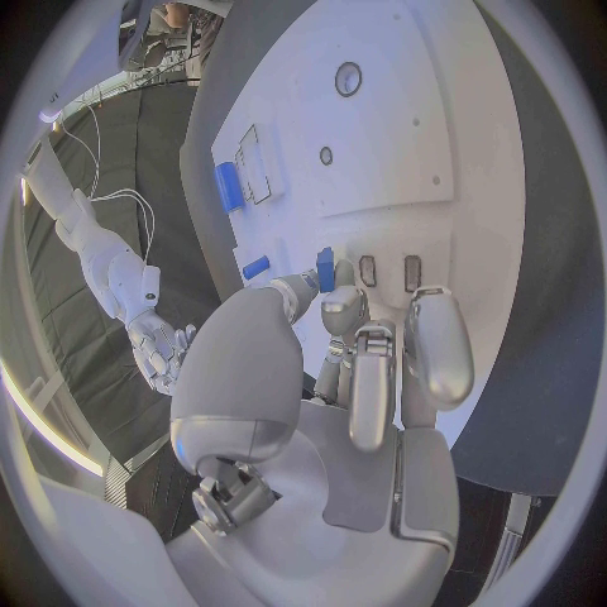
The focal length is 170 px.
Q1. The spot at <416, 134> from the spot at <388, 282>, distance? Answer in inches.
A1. Approximately 3.5 in.

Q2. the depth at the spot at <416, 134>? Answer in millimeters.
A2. Approximately 71 mm.

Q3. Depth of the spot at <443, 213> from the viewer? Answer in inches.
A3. Approximately 3.3 in.

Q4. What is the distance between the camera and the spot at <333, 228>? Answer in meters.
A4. Approximately 0.154 m.

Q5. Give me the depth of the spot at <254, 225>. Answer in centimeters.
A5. Approximately 24.9 cm.

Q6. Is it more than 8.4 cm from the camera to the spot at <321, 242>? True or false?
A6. True.

